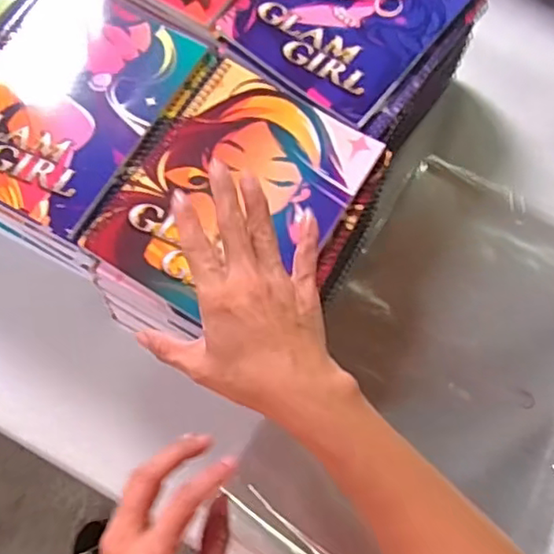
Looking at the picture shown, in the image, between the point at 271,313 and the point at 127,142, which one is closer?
the point at 271,313

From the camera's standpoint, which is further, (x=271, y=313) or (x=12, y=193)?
(x=12, y=193)

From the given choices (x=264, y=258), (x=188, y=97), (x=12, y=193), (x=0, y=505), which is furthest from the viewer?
(x=0, y=505)

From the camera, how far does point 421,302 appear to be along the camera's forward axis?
558mm

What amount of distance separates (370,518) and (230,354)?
4.69 inches

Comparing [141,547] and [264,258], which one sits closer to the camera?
[141,547]

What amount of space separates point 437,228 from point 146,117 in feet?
0.914

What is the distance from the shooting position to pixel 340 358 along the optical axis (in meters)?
0.544

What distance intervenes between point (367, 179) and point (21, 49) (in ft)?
0.971

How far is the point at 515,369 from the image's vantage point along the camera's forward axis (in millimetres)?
546

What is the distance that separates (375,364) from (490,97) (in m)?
0.315

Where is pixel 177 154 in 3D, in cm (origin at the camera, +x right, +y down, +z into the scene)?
(-7.7, -9.3, 46.3)

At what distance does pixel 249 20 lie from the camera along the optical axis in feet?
1.666

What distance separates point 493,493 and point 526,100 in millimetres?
387

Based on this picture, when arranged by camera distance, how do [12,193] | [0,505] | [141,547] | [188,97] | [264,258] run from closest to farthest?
[141,547]
[264,258]
[12,193]
[188,97]
[0,505]

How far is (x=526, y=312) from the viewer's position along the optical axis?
559 millimetres

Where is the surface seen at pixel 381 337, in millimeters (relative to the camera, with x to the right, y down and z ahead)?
(90, 54, 549)

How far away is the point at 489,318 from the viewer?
554 millimetres

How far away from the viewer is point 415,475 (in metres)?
0.341

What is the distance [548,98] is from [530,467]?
0.364m

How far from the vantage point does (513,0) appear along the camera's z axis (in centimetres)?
68.9

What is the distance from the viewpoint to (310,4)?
0.524m

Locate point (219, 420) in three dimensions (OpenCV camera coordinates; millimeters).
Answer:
(-49, 117, 496)
